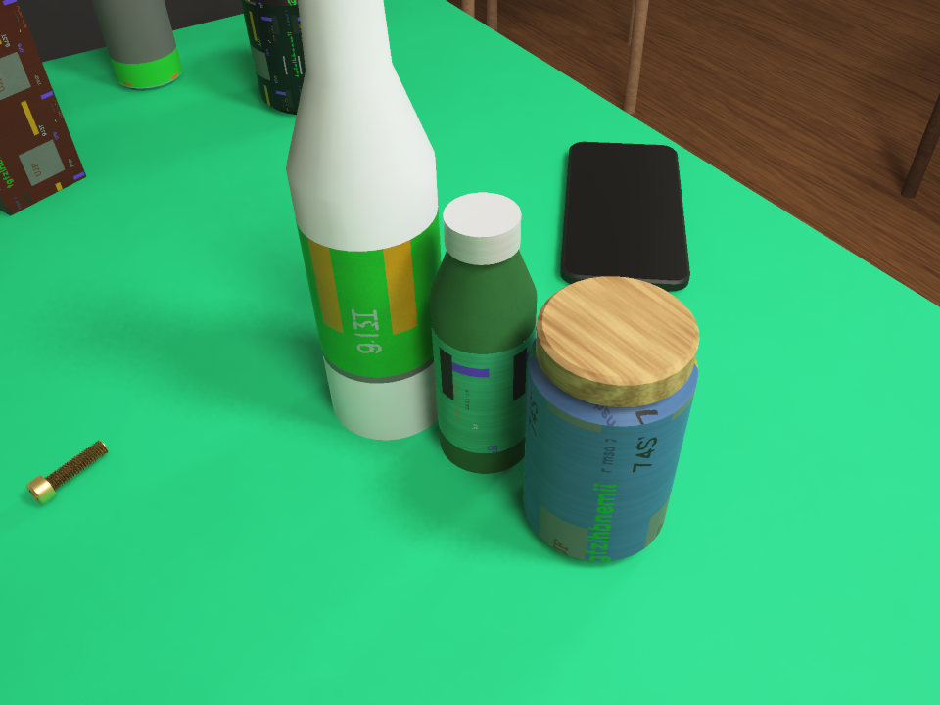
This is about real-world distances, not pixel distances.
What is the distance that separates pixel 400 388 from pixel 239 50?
484 millimetres

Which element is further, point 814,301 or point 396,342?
point 814,301

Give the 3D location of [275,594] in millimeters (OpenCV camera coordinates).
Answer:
(-82, 102, 352)

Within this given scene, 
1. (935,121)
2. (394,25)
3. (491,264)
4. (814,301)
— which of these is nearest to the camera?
(491,264)

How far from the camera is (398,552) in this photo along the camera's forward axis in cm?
36.5

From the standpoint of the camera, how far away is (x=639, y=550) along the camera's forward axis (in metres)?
0.35

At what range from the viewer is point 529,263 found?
51.1 cm

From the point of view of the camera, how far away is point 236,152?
0.61 metres

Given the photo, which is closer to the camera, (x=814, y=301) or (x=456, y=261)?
(x=456, y=261)

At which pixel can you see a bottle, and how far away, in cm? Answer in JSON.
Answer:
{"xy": [482, 334], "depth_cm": 33.4}

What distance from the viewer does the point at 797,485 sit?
387 millimetres

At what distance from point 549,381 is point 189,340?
0.25 metres

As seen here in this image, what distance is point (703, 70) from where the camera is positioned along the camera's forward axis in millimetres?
2124

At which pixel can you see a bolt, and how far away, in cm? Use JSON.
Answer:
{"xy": [65, 473], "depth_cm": 39.0}

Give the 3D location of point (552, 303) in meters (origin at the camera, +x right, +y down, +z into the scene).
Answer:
(0.031, -0.018, 0.311)

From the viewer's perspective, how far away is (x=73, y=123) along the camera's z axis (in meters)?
0.65

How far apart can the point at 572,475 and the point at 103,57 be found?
0.63 m

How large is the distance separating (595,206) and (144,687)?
1.225ft

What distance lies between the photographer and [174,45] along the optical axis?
68.7cm
